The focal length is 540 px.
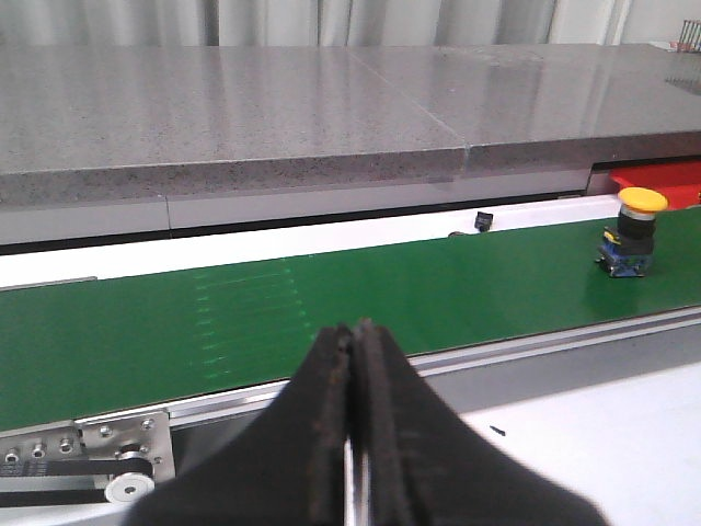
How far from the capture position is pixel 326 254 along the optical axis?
497mm

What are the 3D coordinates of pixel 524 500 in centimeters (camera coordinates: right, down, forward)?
(1.9, 2.9, 6.0)

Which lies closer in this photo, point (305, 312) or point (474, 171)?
point (305, 312)

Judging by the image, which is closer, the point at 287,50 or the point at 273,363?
the point at 273,363

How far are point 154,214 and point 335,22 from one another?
2.401 feet

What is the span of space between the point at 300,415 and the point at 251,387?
287 mm

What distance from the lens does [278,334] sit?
1.307 ft

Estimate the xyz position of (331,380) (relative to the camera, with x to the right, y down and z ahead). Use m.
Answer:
(-0.004, 0.025, 0.094)

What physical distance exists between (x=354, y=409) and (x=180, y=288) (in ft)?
1.207

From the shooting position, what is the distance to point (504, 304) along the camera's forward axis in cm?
44.4

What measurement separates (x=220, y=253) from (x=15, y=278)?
20.4 cm

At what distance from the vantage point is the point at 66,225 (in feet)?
1.976

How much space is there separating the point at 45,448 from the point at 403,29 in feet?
3.886

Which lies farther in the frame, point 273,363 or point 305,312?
point 305,312

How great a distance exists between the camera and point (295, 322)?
1.350 ft

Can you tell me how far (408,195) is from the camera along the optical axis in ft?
2.353

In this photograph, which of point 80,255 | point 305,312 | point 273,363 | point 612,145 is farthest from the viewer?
point 612,145

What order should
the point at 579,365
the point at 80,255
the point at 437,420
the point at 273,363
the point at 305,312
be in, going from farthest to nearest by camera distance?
1. the point at 80,255
2. the point at 579,365
3. the point at 305,312
4. the point at 273,363
5. the point at 437,420

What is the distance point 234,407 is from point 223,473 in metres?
0.308

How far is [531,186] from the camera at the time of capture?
0.775 m

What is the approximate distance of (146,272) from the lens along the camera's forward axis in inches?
22.71

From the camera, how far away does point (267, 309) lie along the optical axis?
424 millimetres

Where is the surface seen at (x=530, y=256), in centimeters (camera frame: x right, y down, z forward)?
(16.9, 1.7, 50.9)
